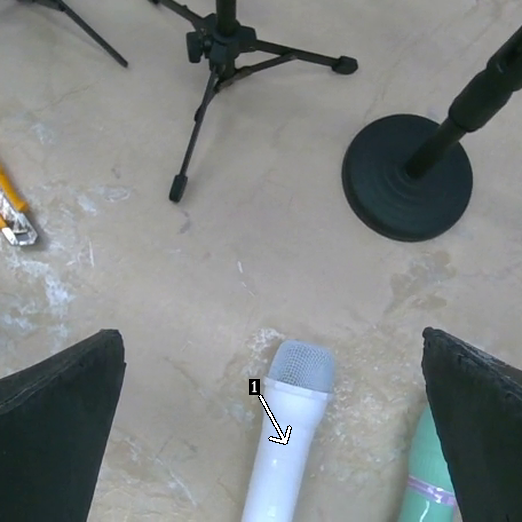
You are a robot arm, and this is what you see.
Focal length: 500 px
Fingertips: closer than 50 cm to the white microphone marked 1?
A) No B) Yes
B
